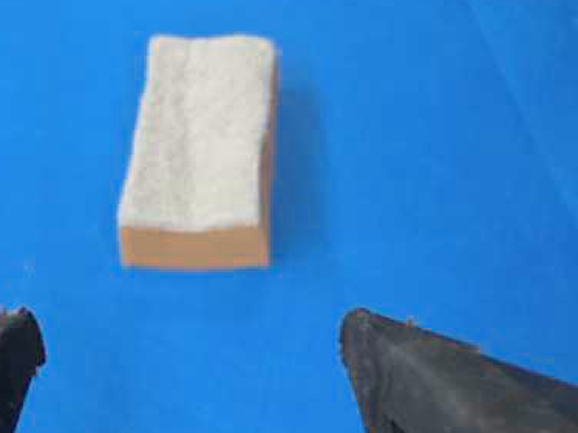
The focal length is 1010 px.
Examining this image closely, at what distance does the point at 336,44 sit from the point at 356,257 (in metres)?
0.122

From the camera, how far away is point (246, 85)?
0.421 meters

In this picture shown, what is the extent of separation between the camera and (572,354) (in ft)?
1.211

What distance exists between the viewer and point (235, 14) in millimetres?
489

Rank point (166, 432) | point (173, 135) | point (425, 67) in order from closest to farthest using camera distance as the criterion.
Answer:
point (166, 432) → point (173, 135) → point (425, 67)

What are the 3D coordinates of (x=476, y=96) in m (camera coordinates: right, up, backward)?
(0.081, 0.052, -0.450)

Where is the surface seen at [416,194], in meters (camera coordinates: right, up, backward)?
(0.052, 0.009, -0.417)

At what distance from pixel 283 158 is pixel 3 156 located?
123 millimetres

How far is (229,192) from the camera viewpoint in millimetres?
385

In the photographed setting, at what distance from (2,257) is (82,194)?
4.4 cm

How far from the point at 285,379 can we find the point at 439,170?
0.383 feet

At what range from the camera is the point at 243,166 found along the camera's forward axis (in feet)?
1.285

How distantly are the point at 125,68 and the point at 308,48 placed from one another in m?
0.085

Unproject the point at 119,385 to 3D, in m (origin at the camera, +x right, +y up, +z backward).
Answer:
(-0.062, -0.062, -0.365)

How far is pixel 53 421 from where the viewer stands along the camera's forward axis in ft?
1.169

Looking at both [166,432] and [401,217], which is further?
[401,217]

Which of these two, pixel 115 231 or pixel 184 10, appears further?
pixel 184 10

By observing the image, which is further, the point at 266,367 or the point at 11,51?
the point at 11,51

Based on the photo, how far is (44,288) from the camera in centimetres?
39.3

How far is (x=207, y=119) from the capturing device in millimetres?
411

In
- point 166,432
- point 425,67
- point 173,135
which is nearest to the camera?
point 166,432

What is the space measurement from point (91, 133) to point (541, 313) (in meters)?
0.205

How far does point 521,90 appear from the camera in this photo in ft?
1.480
